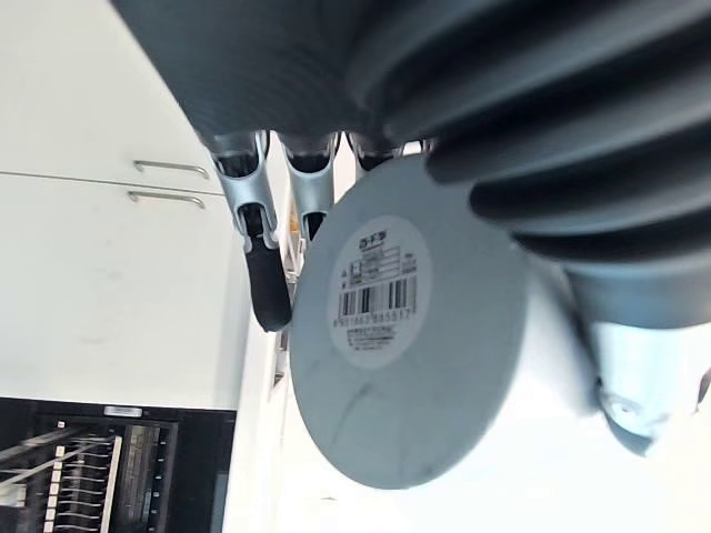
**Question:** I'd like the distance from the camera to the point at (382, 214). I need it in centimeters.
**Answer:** Maybe 9.3 cm.

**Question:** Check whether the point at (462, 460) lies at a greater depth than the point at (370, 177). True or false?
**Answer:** false

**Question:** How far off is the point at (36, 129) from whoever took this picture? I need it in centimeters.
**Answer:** Its depth is about 61.6 cm.

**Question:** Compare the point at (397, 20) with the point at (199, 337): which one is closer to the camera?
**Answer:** The point at (397, 20), it seems.

